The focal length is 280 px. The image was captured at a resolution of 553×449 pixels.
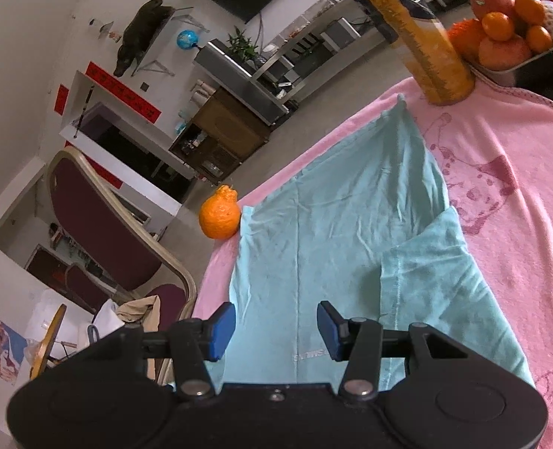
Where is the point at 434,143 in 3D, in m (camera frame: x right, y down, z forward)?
(0.198, -0.105, 0.300)

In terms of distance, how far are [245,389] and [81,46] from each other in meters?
3.479

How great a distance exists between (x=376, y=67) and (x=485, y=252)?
186.7 centimetres

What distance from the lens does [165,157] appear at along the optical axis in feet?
11.756

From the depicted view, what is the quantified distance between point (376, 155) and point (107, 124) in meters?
4.065

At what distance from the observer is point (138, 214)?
3.723 metres

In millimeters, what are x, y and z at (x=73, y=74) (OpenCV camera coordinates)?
(-2333, -1791, 2219)

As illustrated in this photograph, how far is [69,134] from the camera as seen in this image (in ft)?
9.361

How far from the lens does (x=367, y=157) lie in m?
0.392

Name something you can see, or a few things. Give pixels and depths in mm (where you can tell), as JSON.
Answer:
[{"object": "tall orange bottle", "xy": [429, 48], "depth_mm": 260}, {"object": "light teal T-shirt", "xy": [332, 223], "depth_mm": 365}, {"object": "fruit bowl", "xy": [508, 26]}, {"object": "pink blanket", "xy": [515, 193], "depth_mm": 180}]

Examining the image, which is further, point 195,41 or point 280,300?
point 195,41

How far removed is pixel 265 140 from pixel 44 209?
4096mm

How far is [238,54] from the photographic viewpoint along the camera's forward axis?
1.993m

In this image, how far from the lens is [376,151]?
38.4cm

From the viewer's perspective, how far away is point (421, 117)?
34.7 cm

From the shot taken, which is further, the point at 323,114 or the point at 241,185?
the point at 241,185

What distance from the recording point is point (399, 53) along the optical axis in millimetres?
300

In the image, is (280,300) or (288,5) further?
(288,5)
